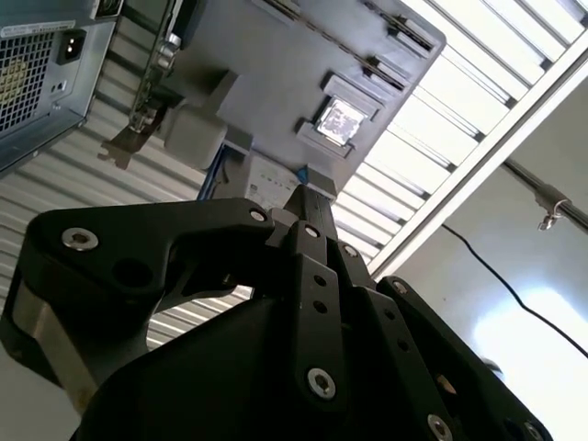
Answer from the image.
### Which has more distance from the camera: the spot at column 115, row 57 or the spot at column 178, row 251? Answer in a sentence.
The spot at column 115, row 57 is the more distant one.

### Tell me if the spot at column 212, row 374 is beyond 4 cm from the camera.
yes

### The spot at column 302, row 131 to the spot at column 212, row 374, how far? Tell me briefly.
Looks like 29.5 cm.

